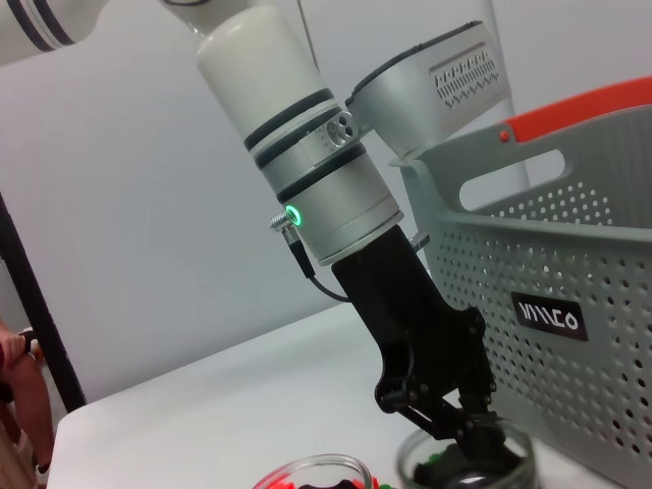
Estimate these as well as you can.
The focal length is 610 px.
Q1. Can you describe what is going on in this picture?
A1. A white robot arm with a black gripper reaches down toward a clear round container on a white table. Another clear container with red contents sits nearby, and a perforated grey basket stands on the right. Part of a person is visible at the left edge.

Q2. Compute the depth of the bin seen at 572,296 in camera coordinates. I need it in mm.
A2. Its depth is about 323mm.

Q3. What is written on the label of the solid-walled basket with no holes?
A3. The basket is not solid-walled; its sides are covered in small holes, and its dark label has white stylised lettering that is hard to read.

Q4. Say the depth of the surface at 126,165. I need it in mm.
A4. Close to 725mm.

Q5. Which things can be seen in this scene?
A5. A robot arm with a black gripper, a grey basket, two clear round containers, a white table and part of a person are in view.

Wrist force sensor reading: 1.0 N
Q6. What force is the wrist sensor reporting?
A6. The wrist force sensor reports 1.0 N.

